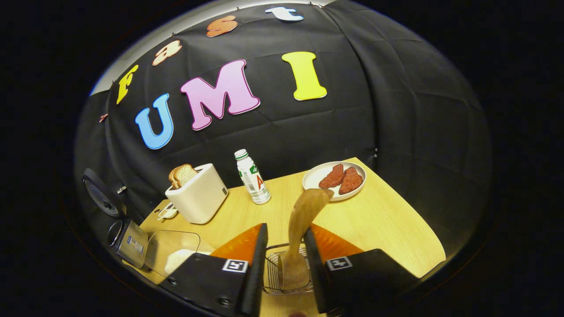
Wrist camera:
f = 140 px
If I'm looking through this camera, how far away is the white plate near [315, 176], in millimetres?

About 480 millimetres.

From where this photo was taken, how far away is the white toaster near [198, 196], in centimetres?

That's 38.9 centimetres.

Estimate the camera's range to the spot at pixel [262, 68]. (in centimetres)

That's 51.9 centimetres.

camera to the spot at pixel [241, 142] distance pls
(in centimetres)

Roughly 64.4 centimetres from the viewpoint.

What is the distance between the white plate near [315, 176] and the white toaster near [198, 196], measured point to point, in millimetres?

roughly 404 millimetres

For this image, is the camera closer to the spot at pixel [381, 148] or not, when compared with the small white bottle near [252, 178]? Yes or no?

No

